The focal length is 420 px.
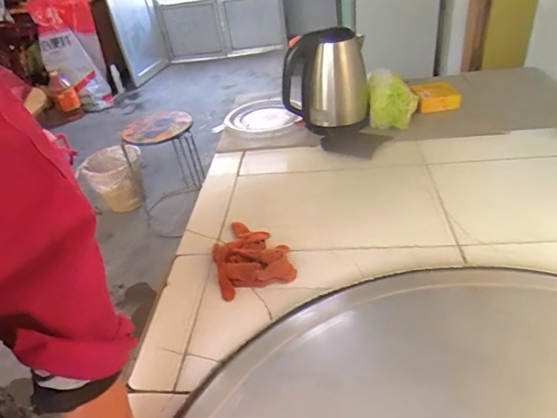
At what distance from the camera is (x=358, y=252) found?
0.667 meters

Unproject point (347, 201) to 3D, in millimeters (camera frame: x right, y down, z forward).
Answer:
(132, -15, 799)

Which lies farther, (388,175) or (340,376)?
(388,175)

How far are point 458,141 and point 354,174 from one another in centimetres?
24.4

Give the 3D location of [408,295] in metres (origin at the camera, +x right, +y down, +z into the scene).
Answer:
(0.170, 0.114, 0.544)

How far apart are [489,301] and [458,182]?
0.370m

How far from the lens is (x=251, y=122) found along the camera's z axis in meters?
1.207

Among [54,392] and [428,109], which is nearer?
[54,392]

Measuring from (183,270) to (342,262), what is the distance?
25.8 centimetres

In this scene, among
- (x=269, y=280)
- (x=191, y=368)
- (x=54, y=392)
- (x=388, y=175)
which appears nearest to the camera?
(x=54, y=392)

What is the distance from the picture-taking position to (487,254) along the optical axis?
0.636 m

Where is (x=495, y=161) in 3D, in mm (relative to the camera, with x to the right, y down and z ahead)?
(433, -94, 828)

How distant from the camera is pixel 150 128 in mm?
1546

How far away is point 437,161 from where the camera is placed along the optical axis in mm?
861

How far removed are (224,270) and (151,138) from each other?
1013mm

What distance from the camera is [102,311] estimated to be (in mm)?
377

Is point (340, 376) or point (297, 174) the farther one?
point (297, 174)

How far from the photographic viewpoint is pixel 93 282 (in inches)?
14.57

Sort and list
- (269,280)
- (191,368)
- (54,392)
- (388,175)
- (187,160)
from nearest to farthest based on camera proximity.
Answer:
(54,392), (191,368), (269,280), (388,175), (187,160)

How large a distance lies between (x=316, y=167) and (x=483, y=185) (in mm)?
331

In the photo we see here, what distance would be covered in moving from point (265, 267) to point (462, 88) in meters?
0.939

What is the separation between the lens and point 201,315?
0.603m

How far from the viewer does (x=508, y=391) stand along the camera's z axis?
38.6cm
